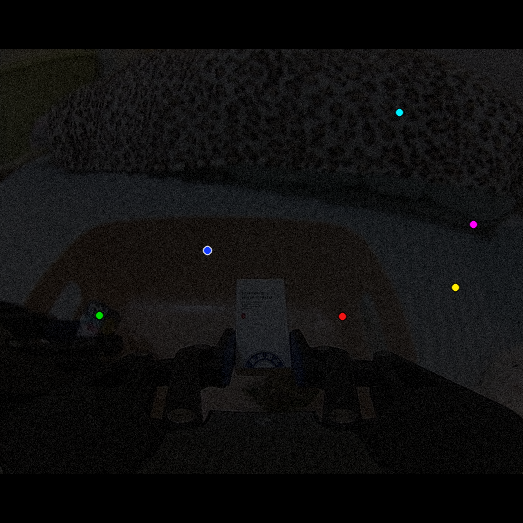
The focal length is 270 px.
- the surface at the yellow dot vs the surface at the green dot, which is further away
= surface at the yellow dot
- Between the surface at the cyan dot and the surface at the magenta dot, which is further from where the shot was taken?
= surface at the magenta dot
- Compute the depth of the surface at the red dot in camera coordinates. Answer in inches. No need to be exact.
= 11
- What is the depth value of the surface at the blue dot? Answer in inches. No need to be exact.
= 11
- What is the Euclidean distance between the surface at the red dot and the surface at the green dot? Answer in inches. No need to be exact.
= 9
